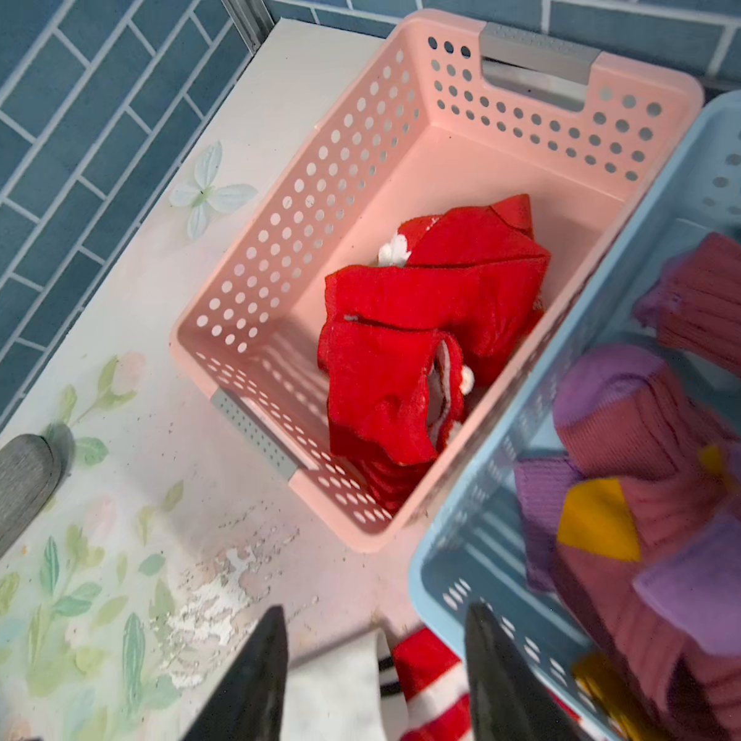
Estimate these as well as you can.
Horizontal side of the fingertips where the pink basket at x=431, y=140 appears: right
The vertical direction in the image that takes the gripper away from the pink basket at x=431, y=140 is down.
